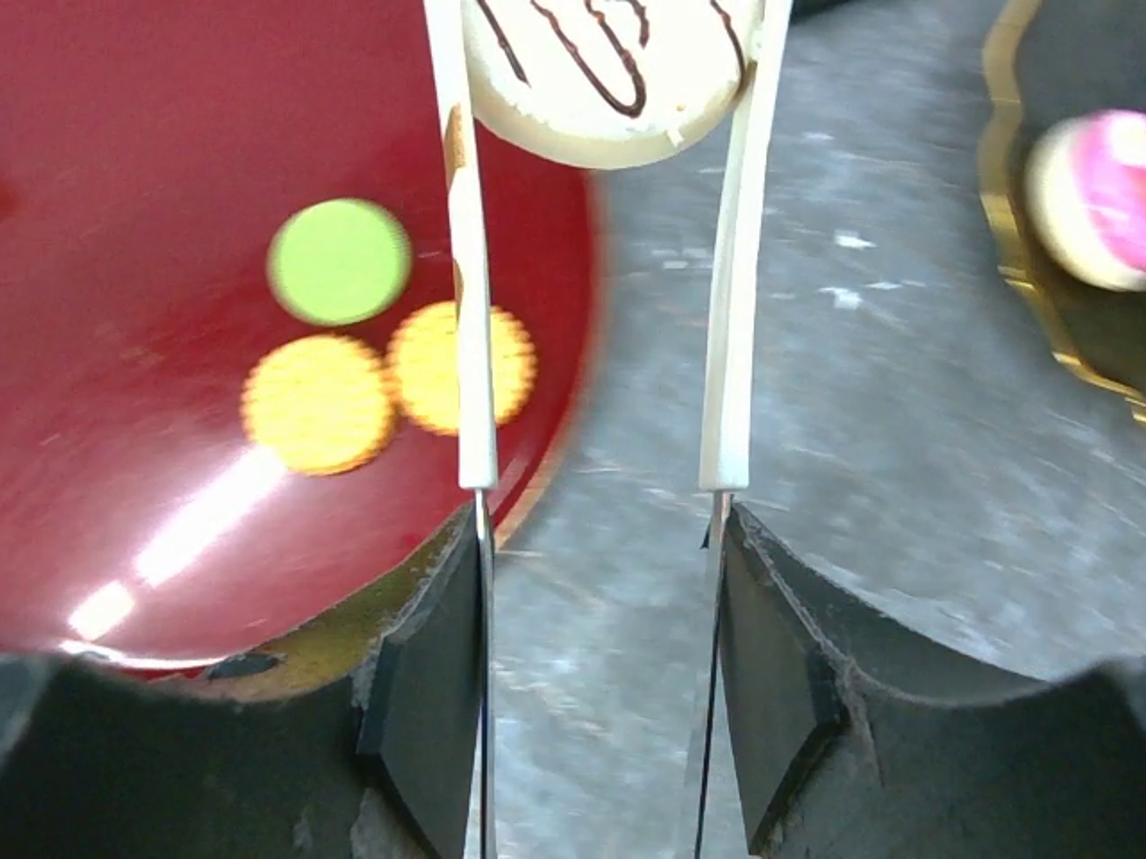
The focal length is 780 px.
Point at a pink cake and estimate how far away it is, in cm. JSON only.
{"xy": [1121, 188], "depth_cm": 28.3}
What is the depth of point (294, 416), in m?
0.265
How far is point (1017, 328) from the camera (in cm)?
32.3
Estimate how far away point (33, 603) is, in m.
0.258
